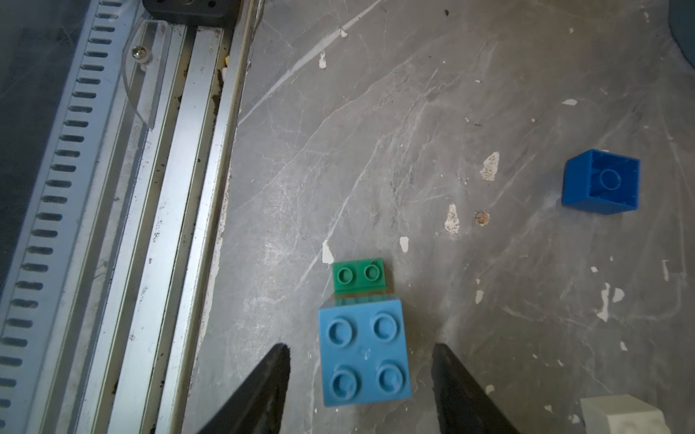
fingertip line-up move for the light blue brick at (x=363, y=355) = right: 0.2 cm, up: 0.7 cm
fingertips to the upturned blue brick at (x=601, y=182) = 18.6 cm
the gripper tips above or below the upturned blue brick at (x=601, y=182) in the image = below
